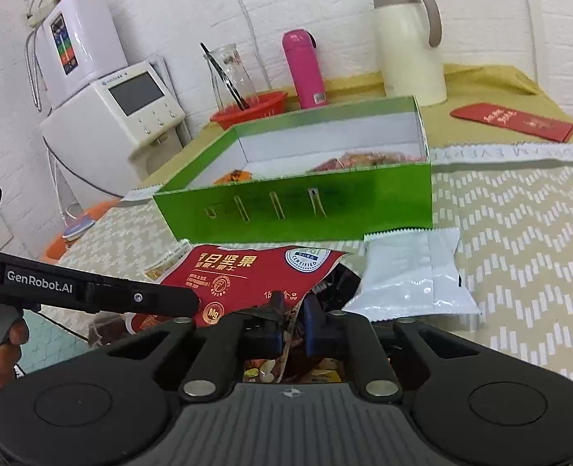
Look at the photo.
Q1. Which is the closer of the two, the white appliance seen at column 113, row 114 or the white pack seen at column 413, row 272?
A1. white pack

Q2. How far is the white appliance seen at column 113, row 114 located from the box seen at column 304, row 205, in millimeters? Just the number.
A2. 647

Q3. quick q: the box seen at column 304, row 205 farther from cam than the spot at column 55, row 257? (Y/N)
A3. N

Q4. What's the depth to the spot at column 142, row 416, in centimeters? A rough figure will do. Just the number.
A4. 4

